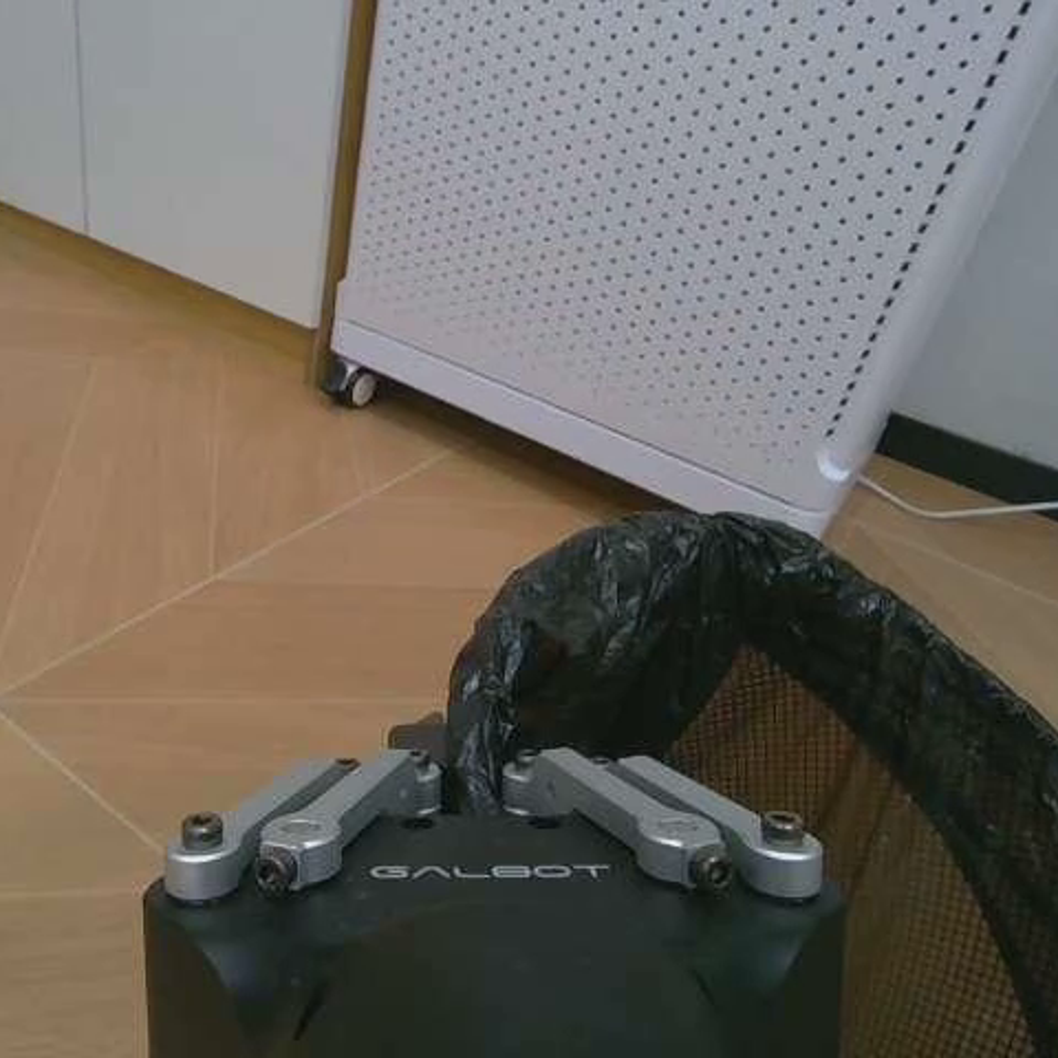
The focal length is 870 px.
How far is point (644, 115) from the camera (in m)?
0.702
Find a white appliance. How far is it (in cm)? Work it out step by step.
Pixel: (662, 236)
Opposite edges: (357, 183), (955, 267)
Size in pixels = √((955 − 357)² + (267 − 183)²) = 604 px
Real size ≈ 54.4 cm
Depth = focal length × real size ÷ size in pixels = 870 × 54.4 ÷ 604 = 78.4 cm
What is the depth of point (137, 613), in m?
0.647
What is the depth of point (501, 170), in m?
0.792
